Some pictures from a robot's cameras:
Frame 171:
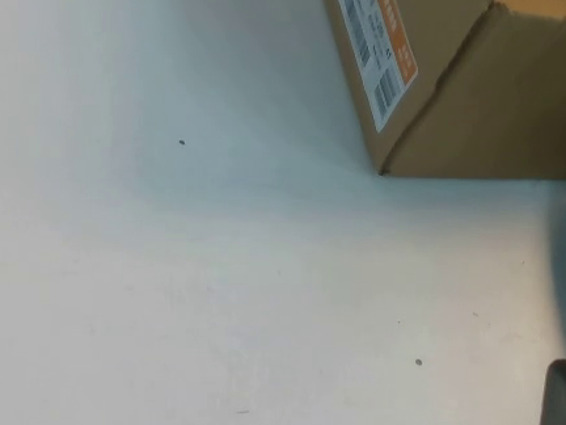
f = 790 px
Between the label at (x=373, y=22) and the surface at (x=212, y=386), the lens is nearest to the surface at (x=212, y=386).
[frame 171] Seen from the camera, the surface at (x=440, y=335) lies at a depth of 39 cm.
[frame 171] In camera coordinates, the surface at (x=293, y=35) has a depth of 48 cm.
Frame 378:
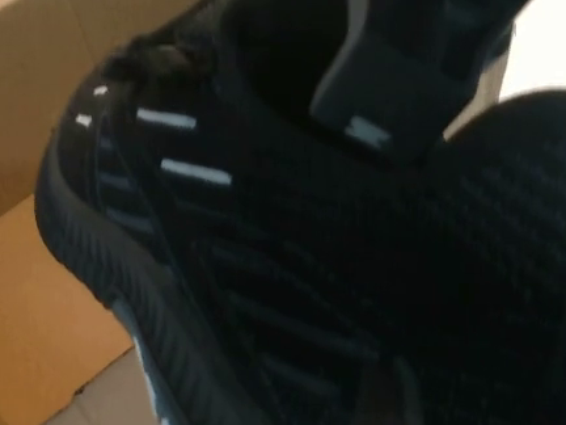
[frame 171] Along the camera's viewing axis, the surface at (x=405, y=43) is 39 cm out.
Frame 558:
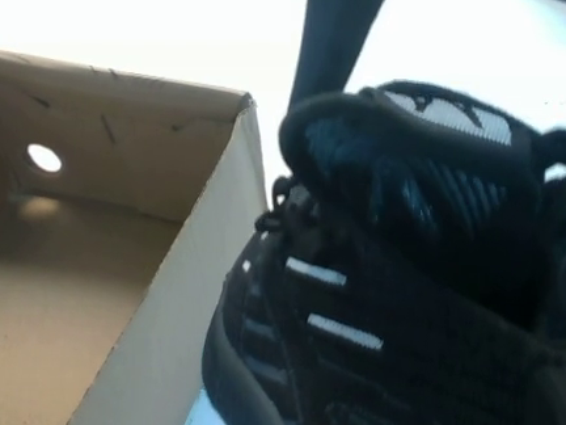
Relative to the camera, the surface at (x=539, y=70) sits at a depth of 66 cm.
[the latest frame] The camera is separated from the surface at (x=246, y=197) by 47 cm.
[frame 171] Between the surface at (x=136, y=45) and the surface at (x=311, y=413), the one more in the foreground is the surface at (x=311, y=413).
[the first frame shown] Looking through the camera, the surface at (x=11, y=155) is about 38 cm away.
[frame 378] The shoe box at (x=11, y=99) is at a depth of 48 cm.
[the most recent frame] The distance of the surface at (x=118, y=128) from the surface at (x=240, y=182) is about 10 cm.
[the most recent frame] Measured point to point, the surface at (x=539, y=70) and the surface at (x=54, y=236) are 40 cm apart.
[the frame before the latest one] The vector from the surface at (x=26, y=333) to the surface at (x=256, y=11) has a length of 34 cm.
